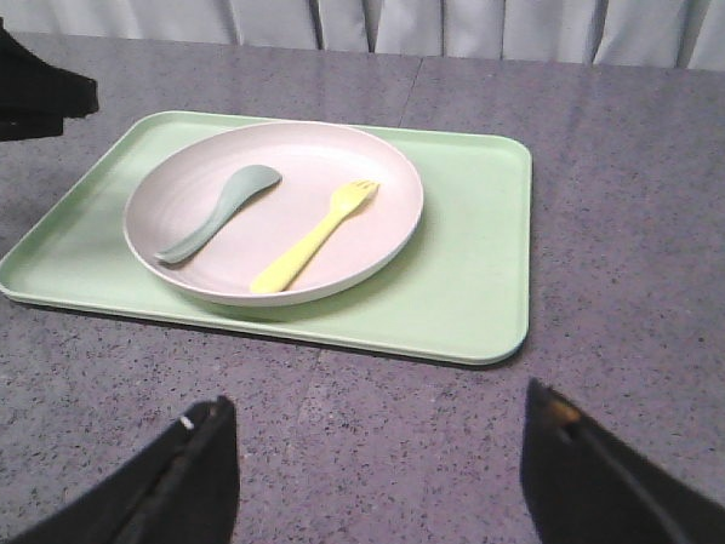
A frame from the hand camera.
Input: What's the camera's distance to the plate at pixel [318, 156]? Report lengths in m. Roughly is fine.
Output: 0.53 m
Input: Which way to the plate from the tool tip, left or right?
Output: left
